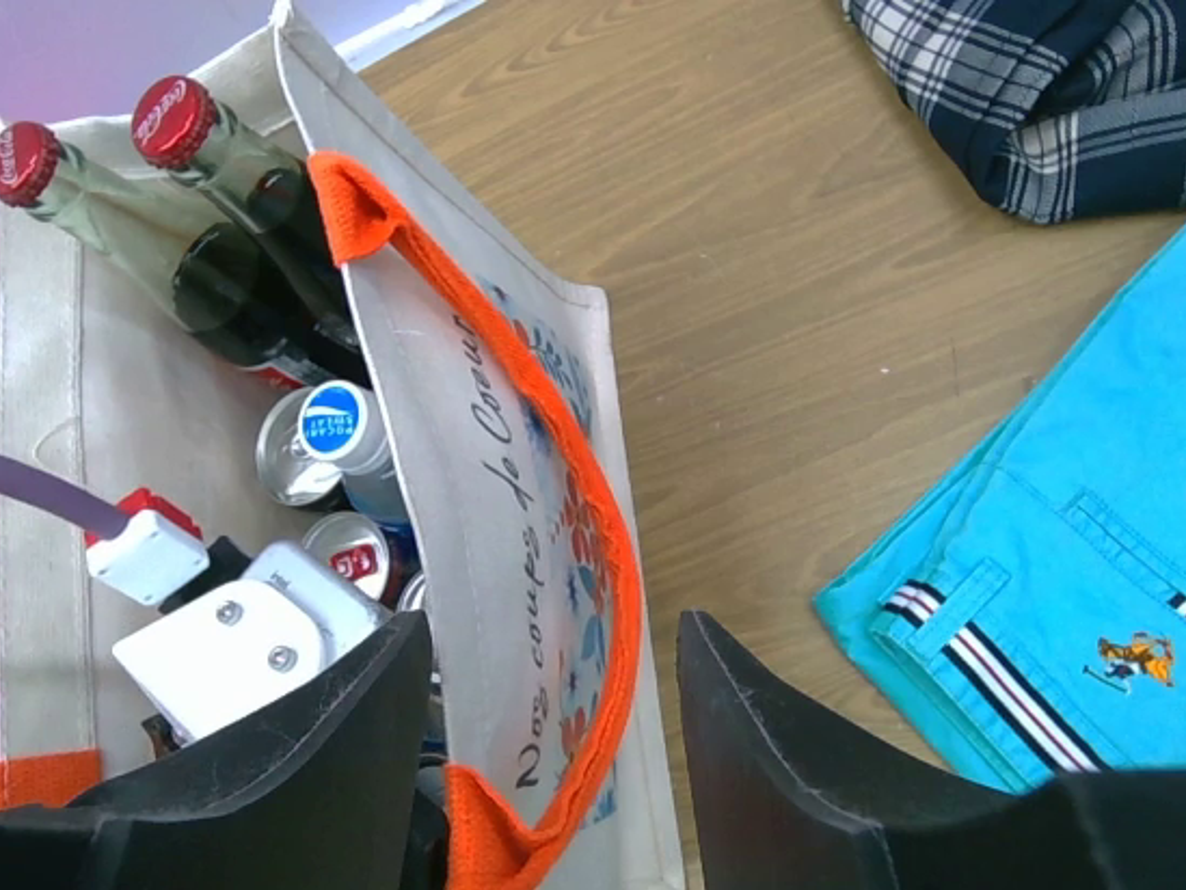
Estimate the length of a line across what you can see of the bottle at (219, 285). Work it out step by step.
Physical span ≈ 15.3 cm
Edges: (5, 131), (344, 374)
Span in the image = √((344 - 5)² + (374 - 131)²) = 417 px
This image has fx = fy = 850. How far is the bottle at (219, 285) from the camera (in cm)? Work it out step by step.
Distance from the camera = focal length × physical span / span in the image = 850 × 15.3 / 417 = 31.2 cm
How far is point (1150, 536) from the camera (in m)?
0.361
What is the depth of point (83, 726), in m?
0.286
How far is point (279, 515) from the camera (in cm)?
39.2
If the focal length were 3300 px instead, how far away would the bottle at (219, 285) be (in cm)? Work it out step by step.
Distance from the camera = focal length × physical span / span in the image = 3300 × 15.3 / 417 = 121.1 cm
